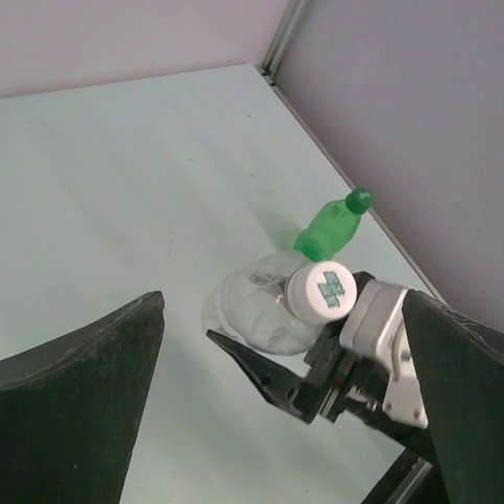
[request] After mirroring the image top-to-bottom, is the green cap at (x=360, y=200) on the left or right side?
[reply] right
[request] Which way should I slide the picture under the crop box to centre the green cap at (x=360, y=200), right or left?
[reply] left
[request] With only the camera's flash as light, would the white cap at (x=320, y=294) receive less flash light than the green bottle at (x=330, y=231)?
[reply] no
[request] If each half of the frame held a separate inventory, which half's inventory, left or right, would be missing the green bottle at (x=330, y=231)?
[reply] left
[request] A gripper starting at the camera moves straight at a fixed speed. Which of the green bottle at (x=330, y=231) or the white cap at (x=320, y=294) takes less time to reach?
[reply] the white cap
